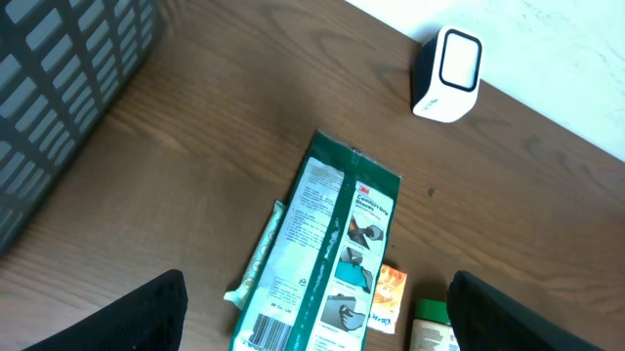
Operator: If you stood where the camera is, facing the same way, which way, left or right, would you turn your head to look straight at the green lid?
Robot: right
Operator: Were this image turned on its side counterclockwise, would the package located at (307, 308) be shown below or above the green lid?
Robot: below
